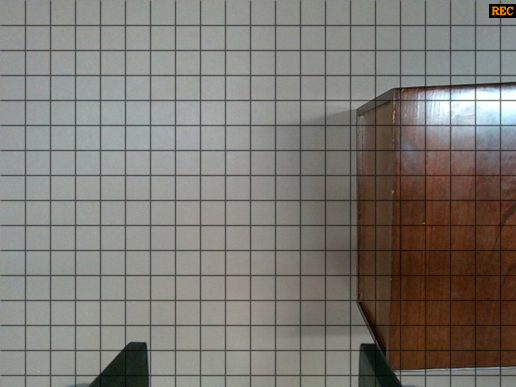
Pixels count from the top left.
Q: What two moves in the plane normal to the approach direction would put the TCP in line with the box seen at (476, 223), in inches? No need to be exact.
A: 10 right / 2 up
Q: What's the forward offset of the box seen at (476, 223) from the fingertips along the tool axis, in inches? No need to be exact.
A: 10
